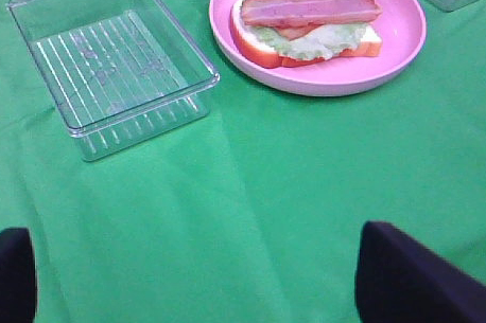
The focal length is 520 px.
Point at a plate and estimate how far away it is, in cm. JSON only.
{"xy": [400, 25], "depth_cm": 53.3}
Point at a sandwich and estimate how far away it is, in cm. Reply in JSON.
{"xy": [300, 22], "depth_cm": 50.5}
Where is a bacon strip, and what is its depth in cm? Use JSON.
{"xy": [339, 1], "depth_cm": 52.0}
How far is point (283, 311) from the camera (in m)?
0.357
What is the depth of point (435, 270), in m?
0.094
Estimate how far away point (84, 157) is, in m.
0.439
